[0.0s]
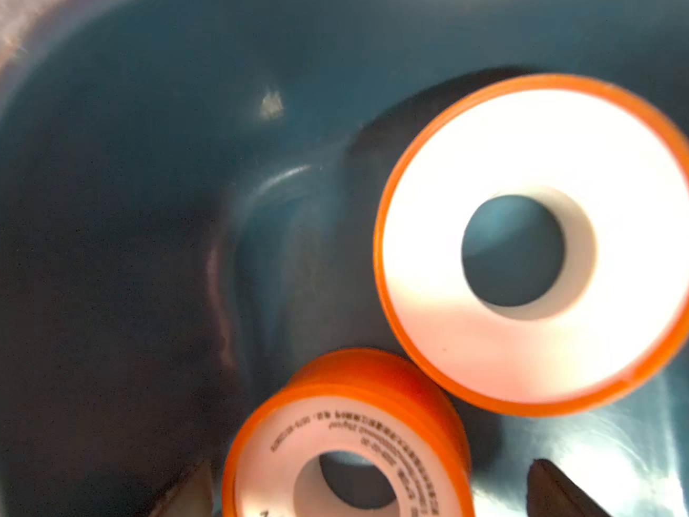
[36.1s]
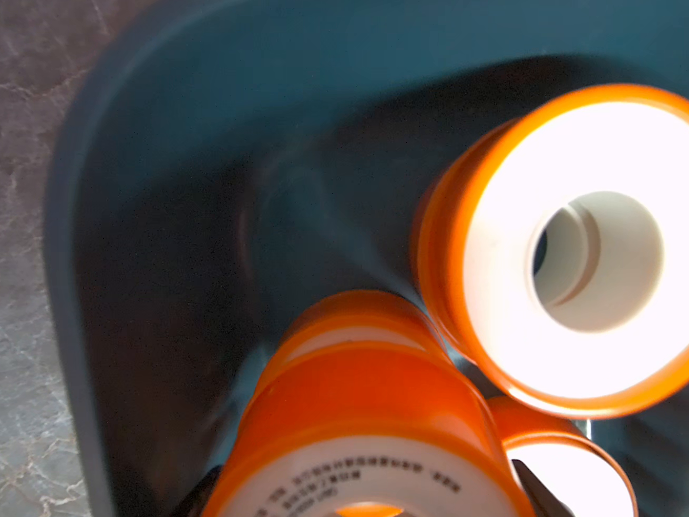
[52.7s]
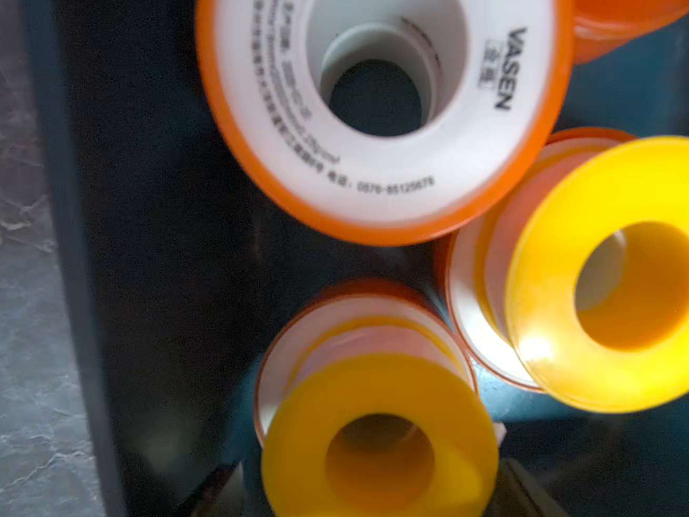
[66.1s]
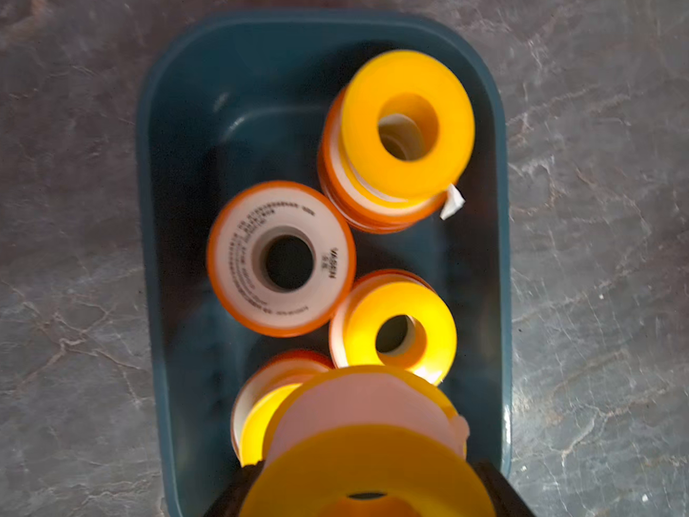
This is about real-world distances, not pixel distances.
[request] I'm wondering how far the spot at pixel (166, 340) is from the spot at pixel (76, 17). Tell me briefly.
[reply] That's roughly 187mm.
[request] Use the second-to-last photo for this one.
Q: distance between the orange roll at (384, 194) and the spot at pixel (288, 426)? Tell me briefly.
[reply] Just about 55mm.
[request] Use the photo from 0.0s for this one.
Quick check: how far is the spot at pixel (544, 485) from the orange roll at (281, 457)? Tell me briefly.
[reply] They're about 69mm apart.
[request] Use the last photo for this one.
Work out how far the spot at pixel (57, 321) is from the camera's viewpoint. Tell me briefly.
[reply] Its depth is about 220mm.
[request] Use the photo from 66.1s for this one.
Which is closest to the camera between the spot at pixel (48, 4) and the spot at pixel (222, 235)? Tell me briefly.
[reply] The closer one is the spot at pixel (222, 235).
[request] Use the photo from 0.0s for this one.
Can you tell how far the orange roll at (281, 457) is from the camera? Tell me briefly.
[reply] It's about 98mm away.
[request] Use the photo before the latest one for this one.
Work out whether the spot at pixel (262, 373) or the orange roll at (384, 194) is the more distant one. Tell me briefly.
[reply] I'd go with the spot at pixel (262, 373).
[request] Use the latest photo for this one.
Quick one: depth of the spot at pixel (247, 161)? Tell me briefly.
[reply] Its depth is about 221mm.
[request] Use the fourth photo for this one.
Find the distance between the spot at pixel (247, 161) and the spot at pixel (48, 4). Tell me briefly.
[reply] ~134mm
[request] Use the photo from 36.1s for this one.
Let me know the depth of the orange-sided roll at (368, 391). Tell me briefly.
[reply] I'd say 62mm.
